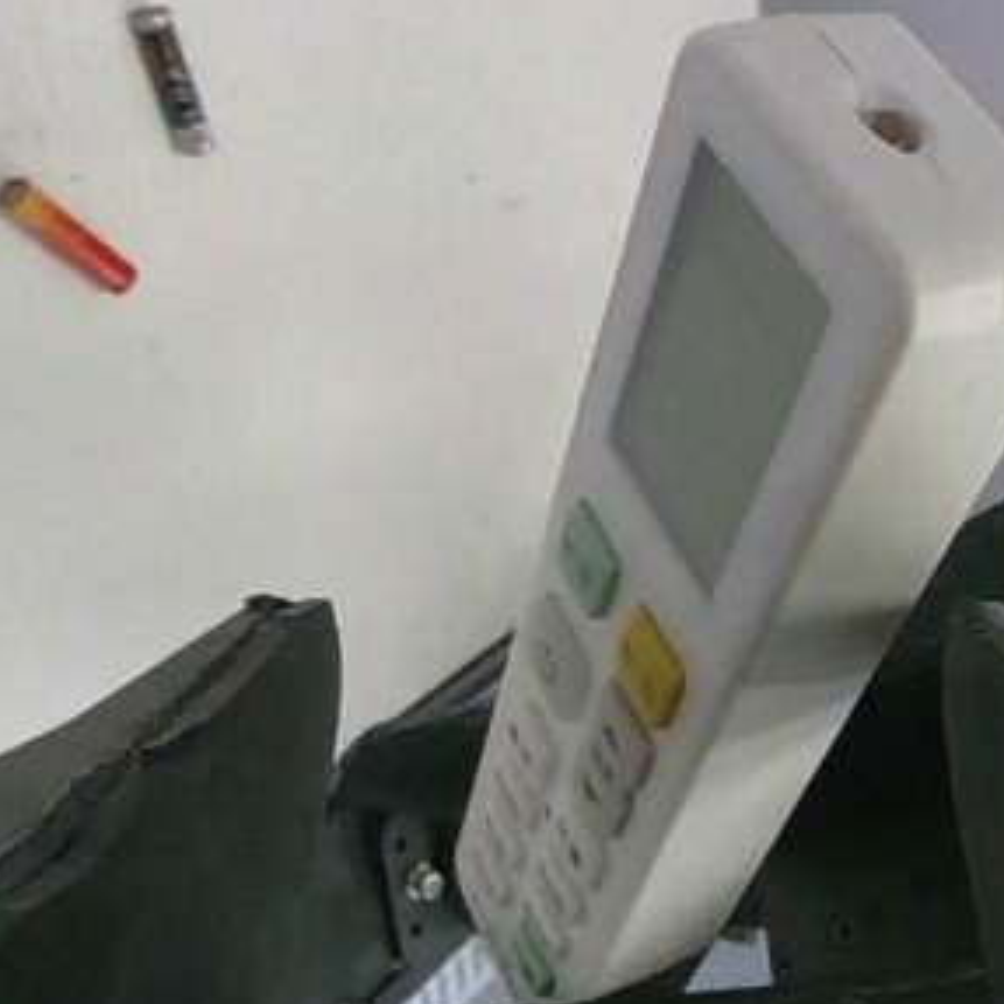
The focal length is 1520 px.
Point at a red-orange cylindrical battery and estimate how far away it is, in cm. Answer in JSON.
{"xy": [26, 201], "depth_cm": 39.4}
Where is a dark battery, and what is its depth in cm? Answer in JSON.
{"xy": [152, 19], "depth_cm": 42.2}
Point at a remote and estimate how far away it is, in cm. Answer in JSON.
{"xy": [851, 288], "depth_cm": 11.2}
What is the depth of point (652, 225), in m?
0.13
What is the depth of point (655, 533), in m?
0.14
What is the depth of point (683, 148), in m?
0.12
